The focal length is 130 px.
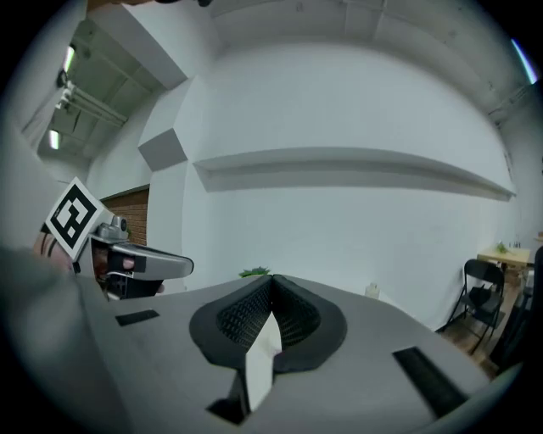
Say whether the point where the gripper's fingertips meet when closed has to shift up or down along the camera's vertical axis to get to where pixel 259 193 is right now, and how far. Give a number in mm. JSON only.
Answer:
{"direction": "up", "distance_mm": 176}

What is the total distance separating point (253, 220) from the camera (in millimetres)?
755

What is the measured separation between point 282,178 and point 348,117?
1.681ft

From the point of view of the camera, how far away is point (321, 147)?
560mm

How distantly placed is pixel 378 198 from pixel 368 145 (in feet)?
1.06

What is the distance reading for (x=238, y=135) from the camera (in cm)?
63.6

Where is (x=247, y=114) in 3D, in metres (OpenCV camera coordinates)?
(-0.144, -0.591, 0.638)

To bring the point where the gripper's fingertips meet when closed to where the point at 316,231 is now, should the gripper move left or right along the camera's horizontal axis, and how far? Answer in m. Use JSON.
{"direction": "right", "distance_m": 0.257}

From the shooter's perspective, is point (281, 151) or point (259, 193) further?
point (259, 193)

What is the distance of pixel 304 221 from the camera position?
2.313ft

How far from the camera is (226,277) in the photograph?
75.3 centimetres

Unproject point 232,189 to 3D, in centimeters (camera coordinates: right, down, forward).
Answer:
(-24.9, -15.9, 79.6)

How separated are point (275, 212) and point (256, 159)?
32.5cm

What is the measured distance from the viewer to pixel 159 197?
0.69 meters

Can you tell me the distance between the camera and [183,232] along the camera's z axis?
24.90 inches

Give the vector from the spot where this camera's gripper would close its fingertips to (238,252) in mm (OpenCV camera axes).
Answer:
(-194, 179, 647)

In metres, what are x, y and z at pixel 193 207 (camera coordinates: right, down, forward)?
(-0.475, -0.042, 0.714)

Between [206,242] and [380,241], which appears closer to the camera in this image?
[380,241]

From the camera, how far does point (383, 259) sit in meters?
0.60

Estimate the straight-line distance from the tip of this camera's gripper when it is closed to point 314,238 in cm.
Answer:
63.6

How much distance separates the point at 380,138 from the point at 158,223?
1406mm

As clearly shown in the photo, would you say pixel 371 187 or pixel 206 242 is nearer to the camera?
pixel 371 187

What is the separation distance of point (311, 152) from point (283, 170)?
201mm

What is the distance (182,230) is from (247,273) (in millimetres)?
428

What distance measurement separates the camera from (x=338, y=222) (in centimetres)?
67.1
